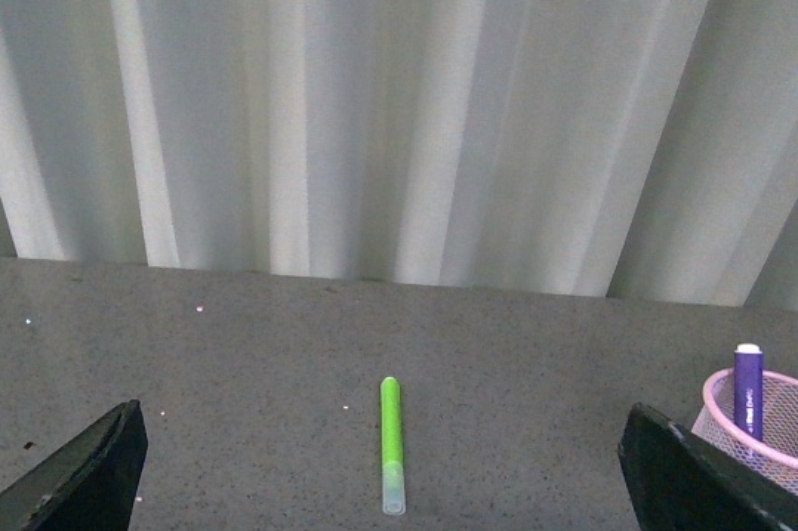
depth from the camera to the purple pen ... 15.2 inches
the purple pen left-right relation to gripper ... Right
